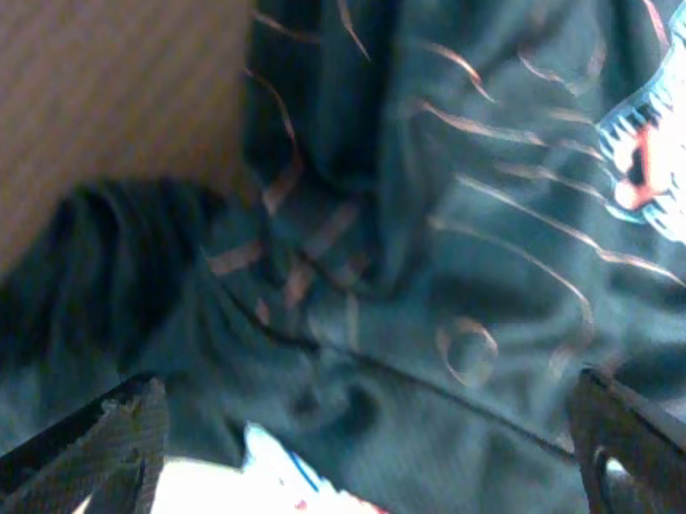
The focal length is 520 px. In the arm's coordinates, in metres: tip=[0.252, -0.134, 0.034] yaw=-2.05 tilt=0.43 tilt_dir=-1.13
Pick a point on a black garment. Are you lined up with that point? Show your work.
Black garment: at (379, 314)
Going straight down, the gripper lands at: (324, 345)
Error right in the picture ≈ 0.015 m
Error up in the picture ≈ 0.008 m
Picture right, in the arm's axes = (cos(yaw), sin(yaw)) = (cos(-2.05), sin(-2.05)) = (-0.461, -0.887)
Picture up, in the arm's axes = (-sin(yaw), cos(yaw)) = (0.887, -0.461)
Move = error right × picture right + error up × picture up = 0.015 × (-0.461, -0.887) + 0.008 × (0.887, -0.461) = (0.000, -0.017) m
Goal = tip + move = (0.252, -0.134) + (0.000, -0.017) = (0.252, -0.151) m
Distance to move = √(0.000² + (-0.017)²) = 0.017 m
Lined up (within 0.02 m)? 0.017 < 0.02, so yes
